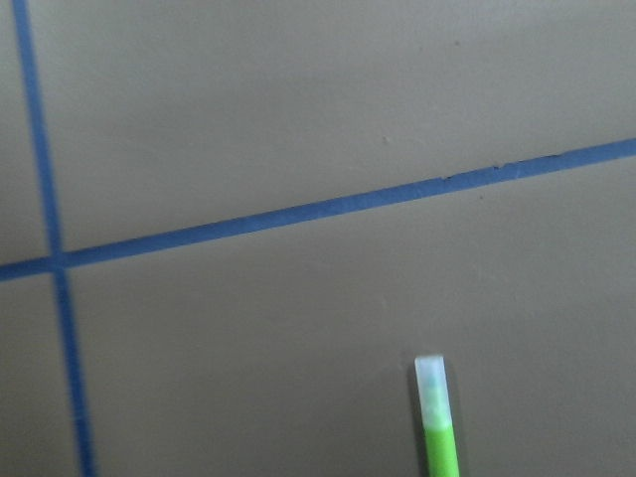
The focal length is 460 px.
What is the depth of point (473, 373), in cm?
26.3
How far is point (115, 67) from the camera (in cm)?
28.2
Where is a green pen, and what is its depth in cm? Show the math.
Pixel: (429, 367)
Edges: (423, 418), (450, 415)
Size in the image = sqrt((450 - 423)^2 + (418 - 415)^2) = 27 px
Real size ≈ 1.6 cm
Depth = focal length * real size / size in the image = 460 * 1.6 / 27 = 27.3 cm
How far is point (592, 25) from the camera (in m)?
0.27
